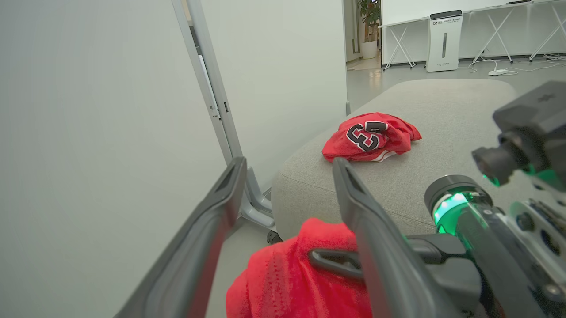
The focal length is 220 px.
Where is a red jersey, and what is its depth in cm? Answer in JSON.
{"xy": [372, 136], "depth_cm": 45.7}
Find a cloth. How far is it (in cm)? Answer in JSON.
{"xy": [283, 274], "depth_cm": 12.7}
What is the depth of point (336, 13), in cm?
119.4
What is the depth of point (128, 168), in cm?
54.7
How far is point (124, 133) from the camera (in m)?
0.529
